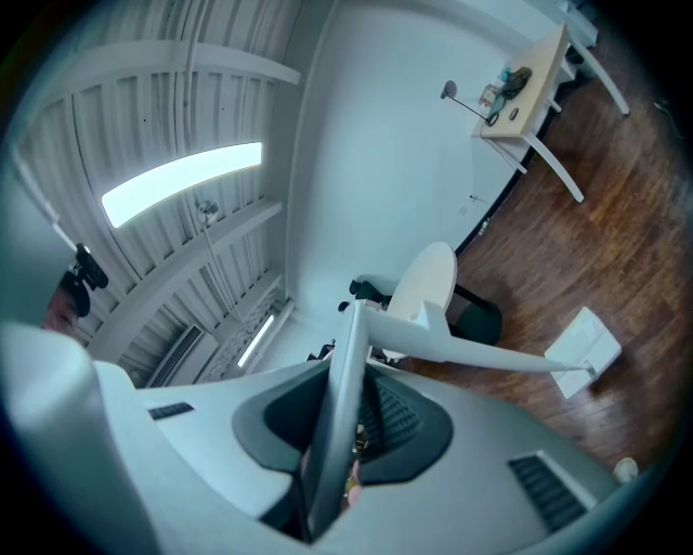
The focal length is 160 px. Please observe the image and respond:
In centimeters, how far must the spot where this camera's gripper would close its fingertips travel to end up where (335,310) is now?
387.1

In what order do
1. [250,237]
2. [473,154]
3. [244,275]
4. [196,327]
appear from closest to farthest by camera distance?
1. [473,154]
2. [196,327]
3. [250,237]
4. [244,275]

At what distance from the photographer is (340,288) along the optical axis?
3.308 meters

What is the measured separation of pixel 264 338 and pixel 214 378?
1.524m

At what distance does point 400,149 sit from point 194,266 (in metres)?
2.504

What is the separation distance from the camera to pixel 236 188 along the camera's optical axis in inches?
67.15

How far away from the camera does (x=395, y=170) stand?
5.511 feet

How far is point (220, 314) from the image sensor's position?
2422 mm

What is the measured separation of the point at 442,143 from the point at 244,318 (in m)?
3.906

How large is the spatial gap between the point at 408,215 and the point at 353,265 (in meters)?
1.231

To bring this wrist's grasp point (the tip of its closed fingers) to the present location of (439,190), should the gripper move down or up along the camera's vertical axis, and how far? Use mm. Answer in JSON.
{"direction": "up", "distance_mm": 1045}

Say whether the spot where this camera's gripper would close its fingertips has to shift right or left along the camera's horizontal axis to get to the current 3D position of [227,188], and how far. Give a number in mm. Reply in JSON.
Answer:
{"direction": "left", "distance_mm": 1405}

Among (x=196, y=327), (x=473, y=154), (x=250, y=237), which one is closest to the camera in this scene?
(x=473, y=154)

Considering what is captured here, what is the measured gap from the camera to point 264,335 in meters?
3.682

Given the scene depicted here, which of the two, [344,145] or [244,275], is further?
[244,275]

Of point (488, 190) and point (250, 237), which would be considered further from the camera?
point (250, 237)

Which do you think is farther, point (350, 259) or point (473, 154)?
point (350, 259)

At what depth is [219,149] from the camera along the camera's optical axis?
767 mm

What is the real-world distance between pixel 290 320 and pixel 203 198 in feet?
13.265

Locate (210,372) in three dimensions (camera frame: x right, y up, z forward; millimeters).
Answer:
(-2764, -2006, 2481)

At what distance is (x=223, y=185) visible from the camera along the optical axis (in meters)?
1.505

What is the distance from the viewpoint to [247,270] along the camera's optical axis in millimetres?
2759

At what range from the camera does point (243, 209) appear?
1956mm

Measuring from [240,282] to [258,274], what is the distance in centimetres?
51.8

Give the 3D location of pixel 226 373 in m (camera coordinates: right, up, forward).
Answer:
(-2.862, -2.389, 3.076)

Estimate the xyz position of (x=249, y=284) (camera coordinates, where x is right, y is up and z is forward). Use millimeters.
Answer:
(-1930, -198, 3017)

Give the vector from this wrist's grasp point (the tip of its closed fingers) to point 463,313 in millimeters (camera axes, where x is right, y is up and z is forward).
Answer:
(1261, -360, 1370)
